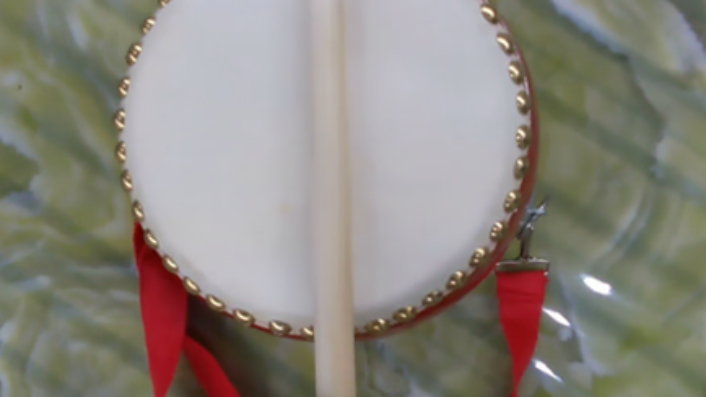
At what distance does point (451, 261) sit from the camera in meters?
0.283

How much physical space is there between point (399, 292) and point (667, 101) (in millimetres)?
193

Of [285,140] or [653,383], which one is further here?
[653,383]

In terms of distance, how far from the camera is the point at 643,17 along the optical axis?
383mm

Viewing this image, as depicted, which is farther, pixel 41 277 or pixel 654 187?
pixel 41 277

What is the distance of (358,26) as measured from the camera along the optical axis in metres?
0.284

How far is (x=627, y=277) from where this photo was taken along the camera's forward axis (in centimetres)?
38.2

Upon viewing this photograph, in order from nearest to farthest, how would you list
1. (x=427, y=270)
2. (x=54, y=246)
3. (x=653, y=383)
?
(x=427, y=270), (x=653, y=383), (x=54, y=246)

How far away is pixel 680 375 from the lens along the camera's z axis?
380mm

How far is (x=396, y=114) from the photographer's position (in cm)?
28.2

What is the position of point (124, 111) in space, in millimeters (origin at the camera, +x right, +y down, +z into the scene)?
(-92, -35, 296)

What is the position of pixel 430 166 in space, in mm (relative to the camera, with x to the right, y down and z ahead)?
(30, -12, 282)

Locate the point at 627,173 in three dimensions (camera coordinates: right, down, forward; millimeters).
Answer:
(141, -13, 383)

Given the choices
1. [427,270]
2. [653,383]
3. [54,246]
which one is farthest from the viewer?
[54,246]

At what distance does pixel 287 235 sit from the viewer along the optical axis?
0.934 ft

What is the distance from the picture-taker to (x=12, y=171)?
40.9cm

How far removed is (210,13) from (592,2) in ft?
0.671

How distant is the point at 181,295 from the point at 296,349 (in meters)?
0.069

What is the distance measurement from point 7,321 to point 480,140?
289 mm

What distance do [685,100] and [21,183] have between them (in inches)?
14.06

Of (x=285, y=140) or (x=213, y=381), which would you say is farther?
(x=213, y=381)

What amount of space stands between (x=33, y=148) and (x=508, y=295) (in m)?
0.271

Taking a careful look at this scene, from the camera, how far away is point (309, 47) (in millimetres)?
281
